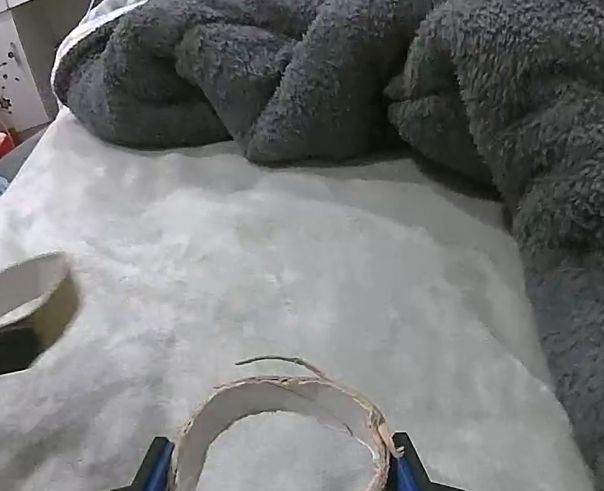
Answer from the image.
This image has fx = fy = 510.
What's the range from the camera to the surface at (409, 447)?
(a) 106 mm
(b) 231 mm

(a)

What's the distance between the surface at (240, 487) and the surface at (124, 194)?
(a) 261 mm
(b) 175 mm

(a)

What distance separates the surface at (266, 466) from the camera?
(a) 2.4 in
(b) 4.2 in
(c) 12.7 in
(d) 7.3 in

(d)

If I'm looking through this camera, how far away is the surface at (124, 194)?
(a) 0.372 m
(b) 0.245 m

(a)

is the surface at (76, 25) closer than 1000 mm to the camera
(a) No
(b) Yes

(a)

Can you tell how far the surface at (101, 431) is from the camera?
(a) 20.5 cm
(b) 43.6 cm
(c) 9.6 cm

(a)

